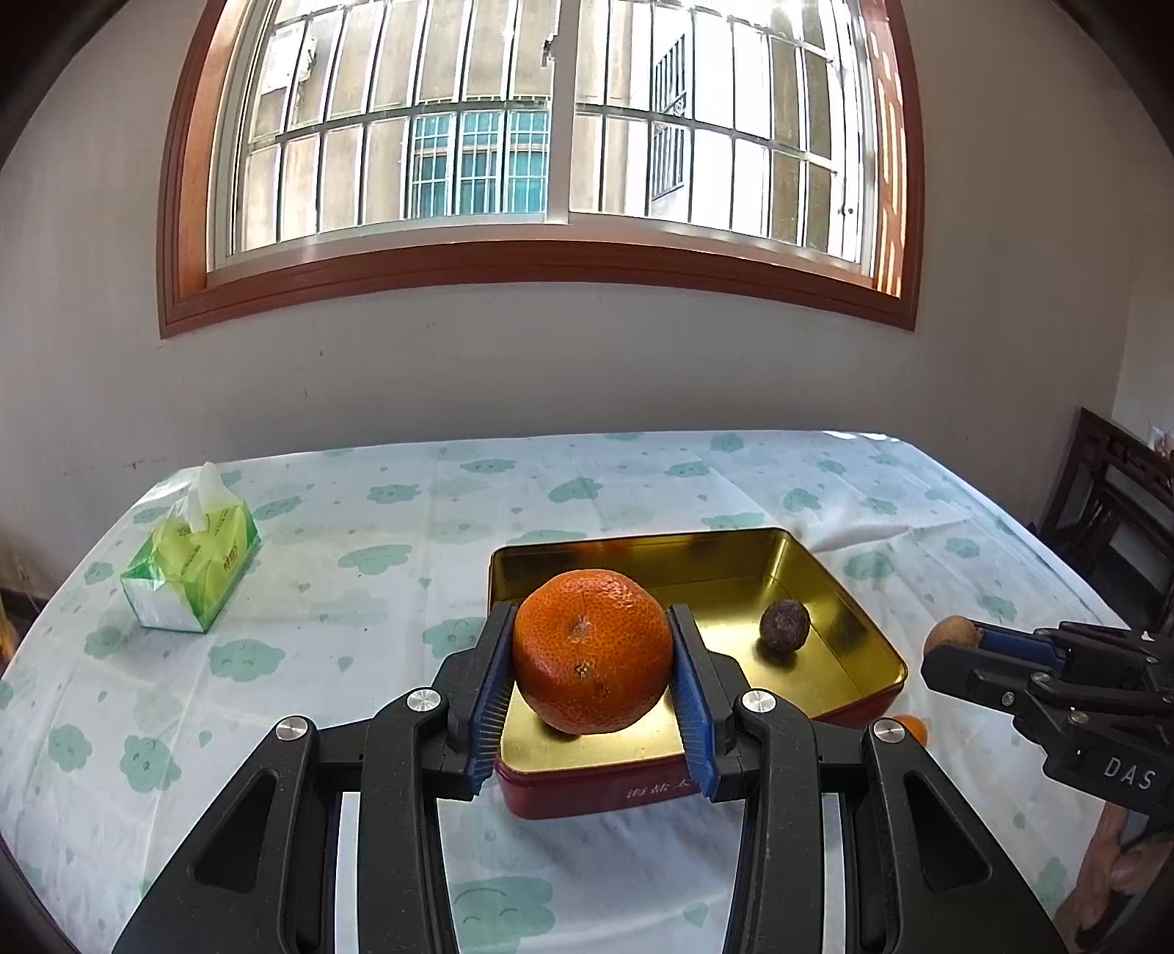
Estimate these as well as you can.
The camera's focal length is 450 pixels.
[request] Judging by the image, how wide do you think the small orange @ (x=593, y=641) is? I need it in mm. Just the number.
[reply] 38
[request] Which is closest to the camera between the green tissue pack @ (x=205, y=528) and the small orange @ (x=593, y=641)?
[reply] small orange
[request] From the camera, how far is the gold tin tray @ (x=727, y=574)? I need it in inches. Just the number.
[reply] 14.2
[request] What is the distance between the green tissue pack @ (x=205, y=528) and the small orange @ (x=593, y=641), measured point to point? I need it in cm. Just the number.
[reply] 38.0
